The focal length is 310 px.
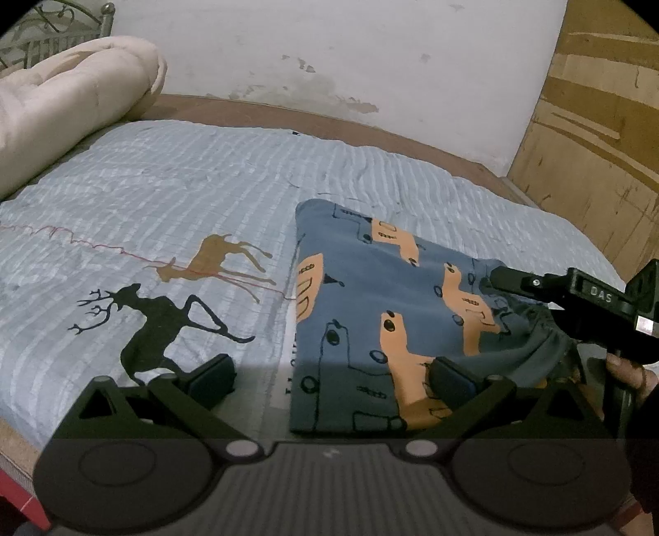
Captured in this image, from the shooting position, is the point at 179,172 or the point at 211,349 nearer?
the point at 211,349

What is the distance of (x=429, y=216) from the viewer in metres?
0.399

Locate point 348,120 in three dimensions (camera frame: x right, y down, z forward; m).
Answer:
(0.075, -0.741, 1.235)

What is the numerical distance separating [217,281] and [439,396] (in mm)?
153

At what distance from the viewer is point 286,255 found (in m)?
0.239

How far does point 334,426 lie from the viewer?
0.124m

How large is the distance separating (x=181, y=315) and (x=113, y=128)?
0.584m

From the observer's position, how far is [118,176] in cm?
30.7

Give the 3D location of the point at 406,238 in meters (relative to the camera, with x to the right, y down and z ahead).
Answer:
(0.063, -0.039, 0.251)

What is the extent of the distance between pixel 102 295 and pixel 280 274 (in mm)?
127

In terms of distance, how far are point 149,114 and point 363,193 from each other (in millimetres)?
892

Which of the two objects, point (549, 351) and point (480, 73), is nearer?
point (549, 351)

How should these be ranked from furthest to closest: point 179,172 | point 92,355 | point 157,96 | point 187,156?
point 157,96
point 187,156
point 179,172
point 92,355

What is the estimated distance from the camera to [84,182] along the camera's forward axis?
0.927 ft

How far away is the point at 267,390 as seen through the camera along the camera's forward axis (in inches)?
5.40

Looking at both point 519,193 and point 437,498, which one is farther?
point 519,193

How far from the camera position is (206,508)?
38mm

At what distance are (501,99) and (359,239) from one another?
1.463 meters

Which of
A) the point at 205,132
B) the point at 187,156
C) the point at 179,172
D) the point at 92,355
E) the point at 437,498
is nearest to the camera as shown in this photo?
the point at 437,498

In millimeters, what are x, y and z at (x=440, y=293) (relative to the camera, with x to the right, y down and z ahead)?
(79, 6, 213)

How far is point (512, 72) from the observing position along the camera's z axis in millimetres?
1003

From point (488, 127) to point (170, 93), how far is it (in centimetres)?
160.3

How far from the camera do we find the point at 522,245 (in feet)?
1.379
